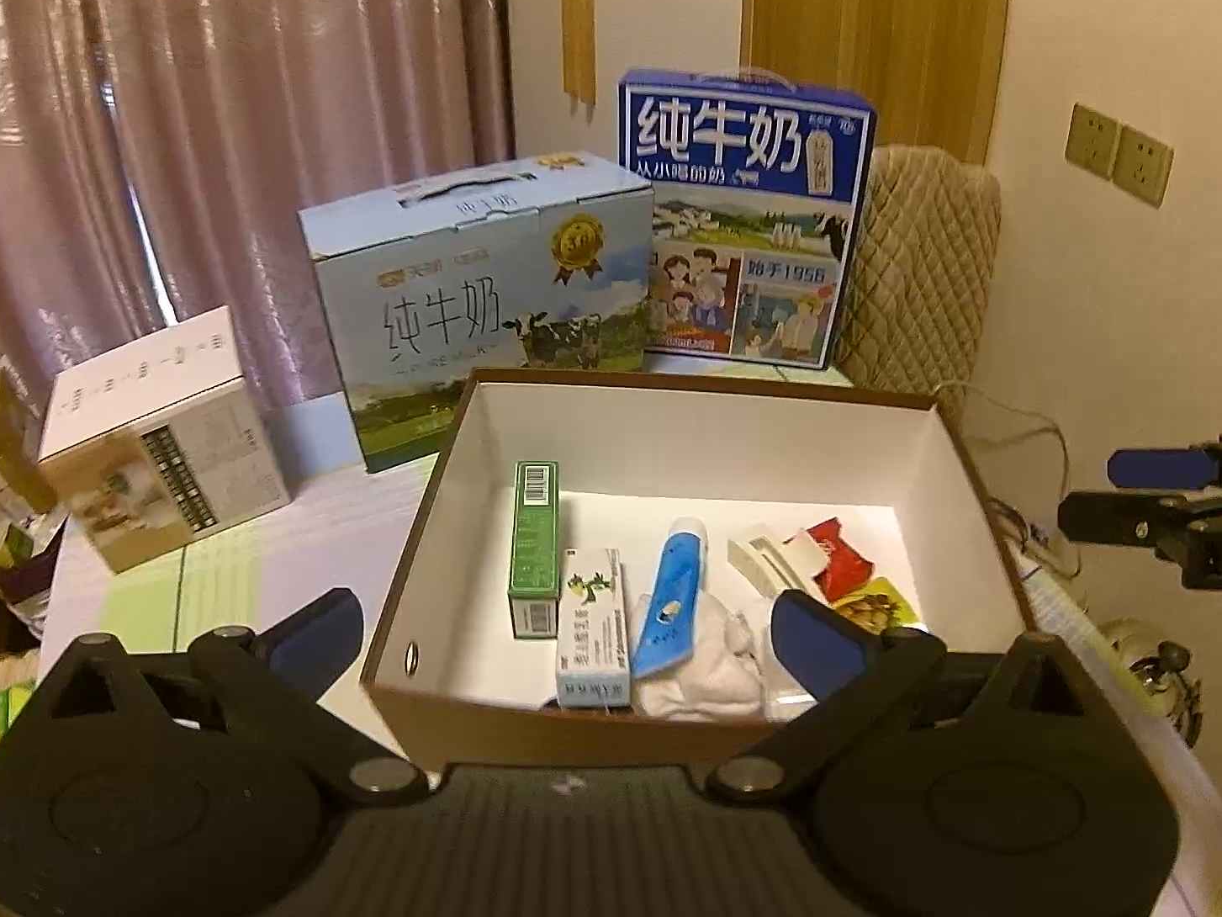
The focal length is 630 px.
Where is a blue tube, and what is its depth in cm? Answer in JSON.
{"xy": [674, 599], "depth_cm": 38.6}
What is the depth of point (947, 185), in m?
0.700
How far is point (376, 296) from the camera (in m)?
0.426
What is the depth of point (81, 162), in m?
0.858
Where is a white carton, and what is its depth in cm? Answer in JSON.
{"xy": [595, 637], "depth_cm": 34.7}
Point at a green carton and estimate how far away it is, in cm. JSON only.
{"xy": [535, 544], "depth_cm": 39.4}
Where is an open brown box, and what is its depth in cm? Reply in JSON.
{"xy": [451, 498], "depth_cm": 38.6}
